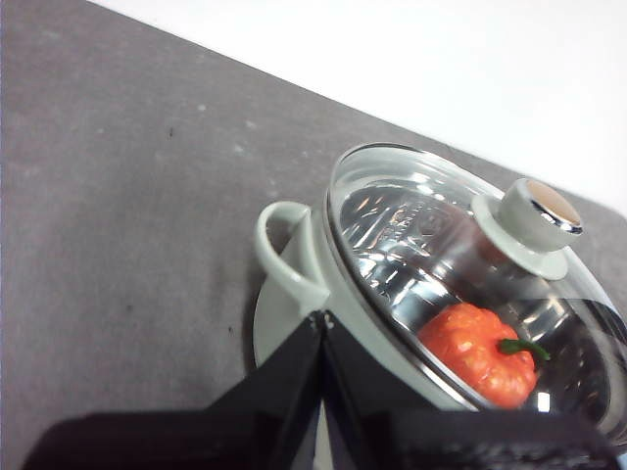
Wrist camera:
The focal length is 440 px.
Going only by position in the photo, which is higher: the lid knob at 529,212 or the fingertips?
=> The lid knob at 529,212
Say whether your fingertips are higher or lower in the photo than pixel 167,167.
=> Lower
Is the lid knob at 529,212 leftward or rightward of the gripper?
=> Right
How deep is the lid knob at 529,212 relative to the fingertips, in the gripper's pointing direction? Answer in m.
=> 0.124 m
